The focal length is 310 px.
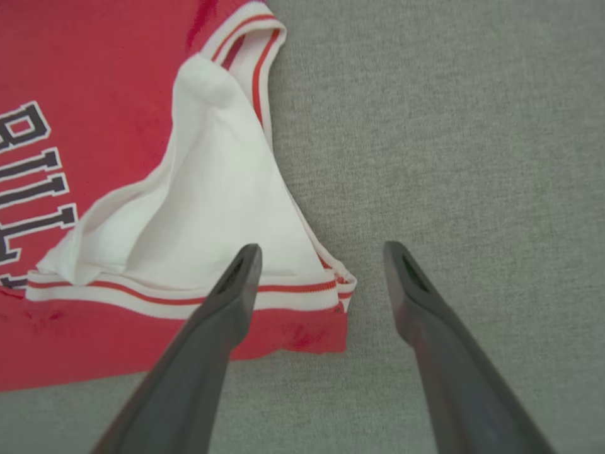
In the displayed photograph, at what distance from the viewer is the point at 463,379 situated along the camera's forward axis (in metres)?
0.063

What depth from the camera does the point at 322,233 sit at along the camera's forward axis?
162mm

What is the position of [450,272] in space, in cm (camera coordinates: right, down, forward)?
(7.5, 2.3, 15.5)

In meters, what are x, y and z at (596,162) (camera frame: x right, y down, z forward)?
(0.151, -0.033, 0.151)

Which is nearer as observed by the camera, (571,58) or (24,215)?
(571,58)

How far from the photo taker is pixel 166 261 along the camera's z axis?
6.23 inches

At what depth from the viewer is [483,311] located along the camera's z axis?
153mm

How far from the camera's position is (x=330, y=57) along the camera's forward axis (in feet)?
0.545

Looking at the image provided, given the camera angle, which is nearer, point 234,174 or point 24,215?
point 234,174

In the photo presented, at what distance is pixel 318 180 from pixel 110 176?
0.114 metres

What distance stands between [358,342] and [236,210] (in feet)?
0.296

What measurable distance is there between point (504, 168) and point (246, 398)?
18.1 cm

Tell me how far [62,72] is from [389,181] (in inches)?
7.80

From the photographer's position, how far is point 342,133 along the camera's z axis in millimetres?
163

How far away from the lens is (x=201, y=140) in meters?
0.149

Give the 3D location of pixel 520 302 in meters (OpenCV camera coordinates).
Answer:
(0.109, 0.038, 0.151)

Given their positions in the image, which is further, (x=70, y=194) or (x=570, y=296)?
(x=70, y=194)

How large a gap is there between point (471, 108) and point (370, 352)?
5.37 inches

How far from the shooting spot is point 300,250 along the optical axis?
14.5 centimetres

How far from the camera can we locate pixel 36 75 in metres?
0.182

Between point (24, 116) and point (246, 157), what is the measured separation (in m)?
0.147
